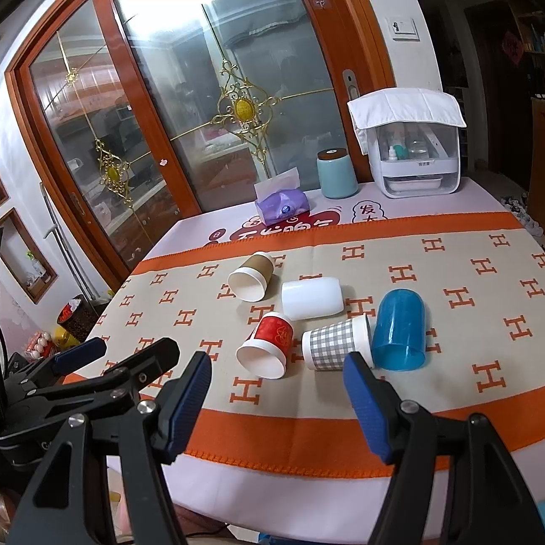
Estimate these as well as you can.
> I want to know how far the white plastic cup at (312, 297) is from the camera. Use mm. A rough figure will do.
I'd estimate 385 mm.
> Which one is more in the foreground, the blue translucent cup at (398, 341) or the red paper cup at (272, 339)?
The blue translucent cup is closer to the camera.
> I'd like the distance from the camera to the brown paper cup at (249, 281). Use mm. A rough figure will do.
It's about 469 mm away.
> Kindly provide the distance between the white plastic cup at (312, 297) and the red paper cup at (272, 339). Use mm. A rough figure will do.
Around 95 mm.
